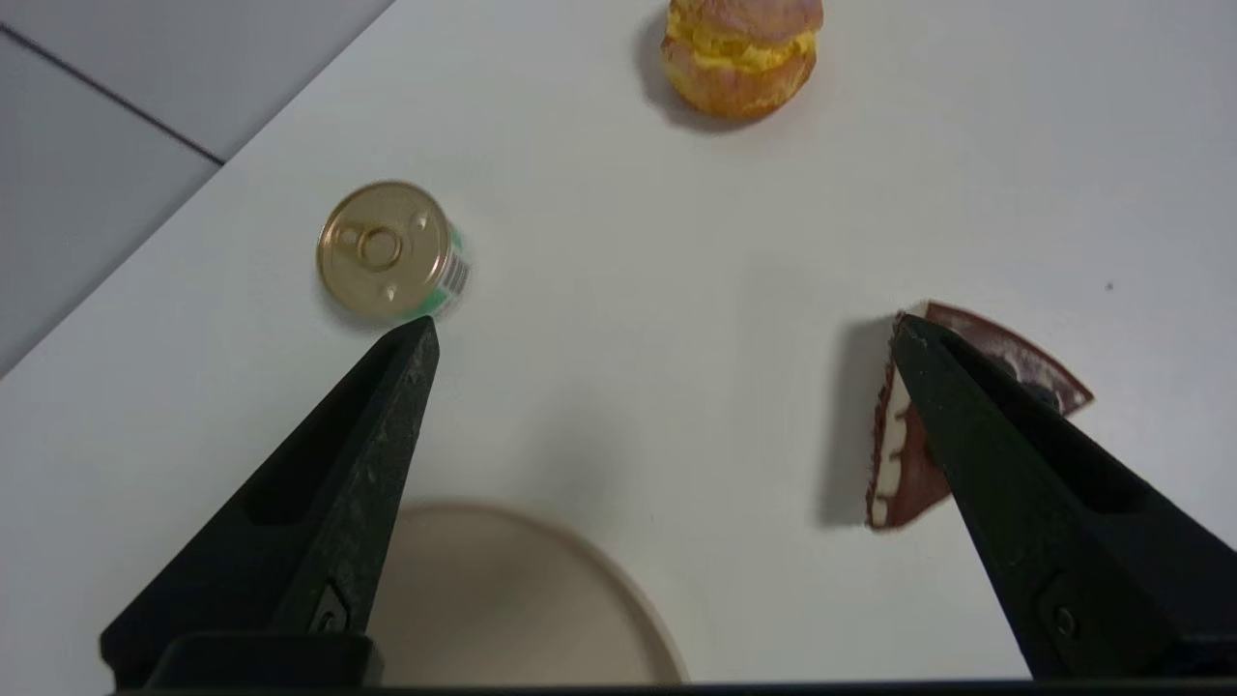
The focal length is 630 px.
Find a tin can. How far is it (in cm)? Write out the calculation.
Pixel: (392, 254)
Edges: (317, 250), (466, 250)
Apparent size = 466 - 317 = 149 px
Actual size ≈ 7.3 cm
Depth = focal length · actual size / apparent size = 630 · 7.3 / 149 = 30.9 cm
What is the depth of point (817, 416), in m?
0.289
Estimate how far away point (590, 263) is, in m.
0.320
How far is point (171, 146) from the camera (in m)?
0.339
